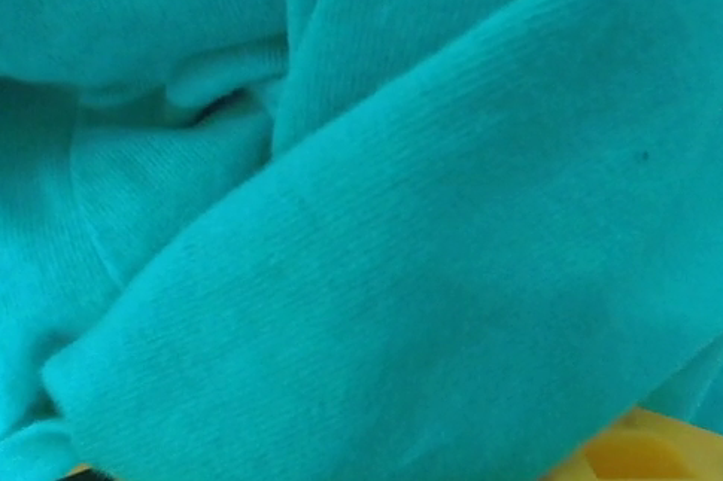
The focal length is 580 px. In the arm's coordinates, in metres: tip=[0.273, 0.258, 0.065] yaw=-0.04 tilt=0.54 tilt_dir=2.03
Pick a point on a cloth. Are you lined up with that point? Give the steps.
Cloth: pixel (385, 157)
Going straight down, the gripper lands at: (425, 407)
Offset right in the image ≈ 0.009 m (as if seen from straight overhead; perspective puts the point's pixel left of the landing spot)
Offset up in the image ≈ 0.036 m
Image right, in the arm's axes = (cos(yaw), sin(yaw)) = (cos(-0.04), sin(-0.04)) = (0.999, -0.040)
Image up, in the arm's axes = (-sin(yaw), cos(yaw)) = (0.040, 0.999)
Move = offset right * image right + offset up * image up = 0.009 * (0.999, -0.040) + 0.036 * (0.040, 0.999) = (0.010, 0.036) m
Goal = tip + move = (0.273, 0.258) + (0.010, 0.036) = (0.283, 0.294) m
Distance to move = sqrt(0.010^2 + 0.036^2) = 0.037 m
Lined up (within 0.02 m)? 0.037 >= 0.02, so no
